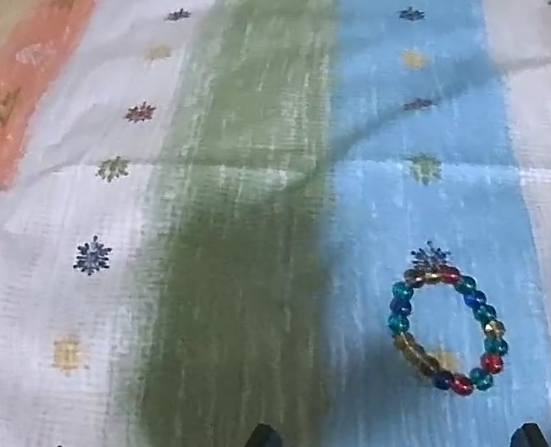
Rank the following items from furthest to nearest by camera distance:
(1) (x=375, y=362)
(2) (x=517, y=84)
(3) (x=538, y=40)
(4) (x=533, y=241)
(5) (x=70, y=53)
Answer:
(5) (x=70, y=53)
(3) (x=538, y=40)
(2) (x=517, y=84)
(4) (x=533, y=241)
(1) (x=375, y=362)

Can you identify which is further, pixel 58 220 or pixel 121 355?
pixel 58 220

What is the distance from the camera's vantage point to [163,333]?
0.819ft

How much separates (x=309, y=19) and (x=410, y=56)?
0.285 ft

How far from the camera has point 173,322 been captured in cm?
25.3

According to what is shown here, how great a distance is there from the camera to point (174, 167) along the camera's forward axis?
31.1 centimetres

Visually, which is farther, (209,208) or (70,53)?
(70,53)

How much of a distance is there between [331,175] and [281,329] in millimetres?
98

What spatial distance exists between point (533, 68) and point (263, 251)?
0.241 metres

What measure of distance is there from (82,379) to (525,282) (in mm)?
232

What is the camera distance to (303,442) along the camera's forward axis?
213mm

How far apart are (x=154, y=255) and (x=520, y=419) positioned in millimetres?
204

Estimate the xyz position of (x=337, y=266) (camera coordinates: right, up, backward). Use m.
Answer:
(0.032, -0.022, -0.264)

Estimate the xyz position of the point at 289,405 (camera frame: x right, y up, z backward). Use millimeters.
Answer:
(5, -81, -224)

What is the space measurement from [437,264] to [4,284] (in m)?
0.244

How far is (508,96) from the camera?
0.323 meters

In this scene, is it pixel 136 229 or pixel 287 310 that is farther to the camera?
pixel 136 229

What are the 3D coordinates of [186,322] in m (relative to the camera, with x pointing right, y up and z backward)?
(-0.045, -0.047, -0.253)

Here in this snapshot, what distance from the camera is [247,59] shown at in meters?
0.365

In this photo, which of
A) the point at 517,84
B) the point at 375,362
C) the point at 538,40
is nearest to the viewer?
the point at 375,362

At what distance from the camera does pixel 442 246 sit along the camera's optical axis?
26.5 centimetres

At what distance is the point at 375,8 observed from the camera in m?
0.394

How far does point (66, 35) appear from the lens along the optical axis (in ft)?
1.366
